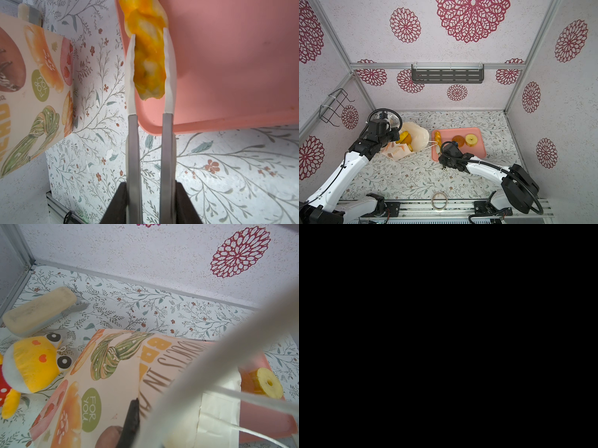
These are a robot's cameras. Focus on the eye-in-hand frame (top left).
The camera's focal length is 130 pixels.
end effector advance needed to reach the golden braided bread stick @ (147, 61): 7.3cm
